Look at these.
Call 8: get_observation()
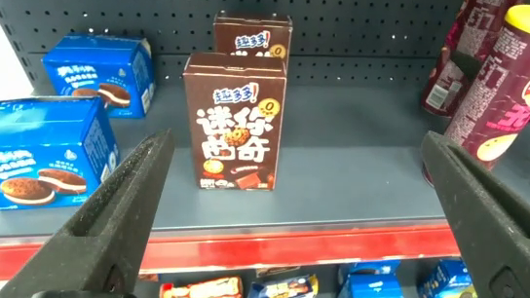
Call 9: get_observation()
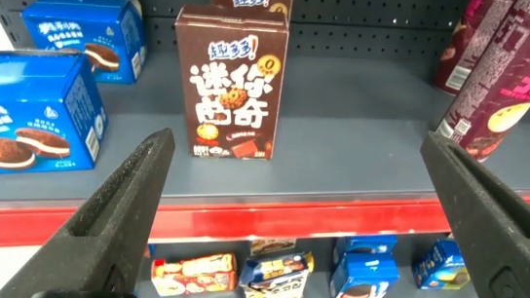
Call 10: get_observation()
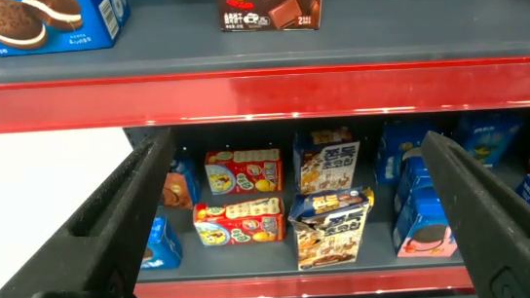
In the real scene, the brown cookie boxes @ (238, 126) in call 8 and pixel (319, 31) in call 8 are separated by 27.5 cm, point to point.
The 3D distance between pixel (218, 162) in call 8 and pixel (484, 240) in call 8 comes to 28.0 cm.
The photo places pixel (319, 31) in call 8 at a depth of 50.5 cm.
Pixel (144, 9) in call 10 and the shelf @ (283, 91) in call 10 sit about 19.2 cm from each other.
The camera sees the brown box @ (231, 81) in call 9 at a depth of 28.7 cm.
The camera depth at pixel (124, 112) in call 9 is 39.5 cm.
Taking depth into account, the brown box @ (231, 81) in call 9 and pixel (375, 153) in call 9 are 20.1 cm apart.
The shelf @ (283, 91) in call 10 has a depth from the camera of 25.8 cm.
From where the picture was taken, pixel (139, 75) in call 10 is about 26.1 cm away.
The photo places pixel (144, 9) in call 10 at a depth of 34.2 cm.
